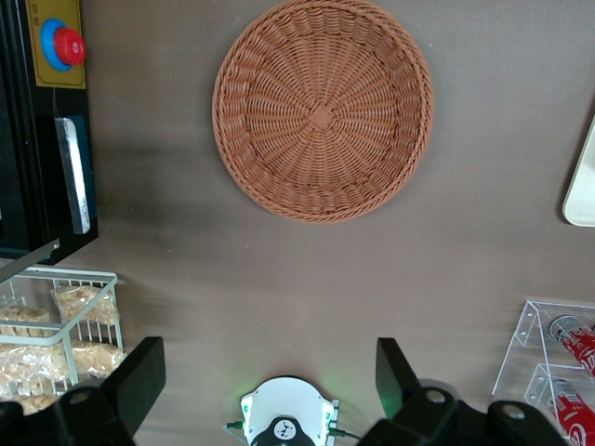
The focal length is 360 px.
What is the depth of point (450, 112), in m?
0.522
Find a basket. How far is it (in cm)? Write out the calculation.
Location: (323, 106)
Edges: (213, 111), (431, 111)
Apparent span = 431 - 213 = 218 px
Actual span ≈ 29.0 cm
Depth = focal length × actual span / apparent span = 360 × 29.0 / 218 = 47.9 cm
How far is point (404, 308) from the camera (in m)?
0.648
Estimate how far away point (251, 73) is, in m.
0.500
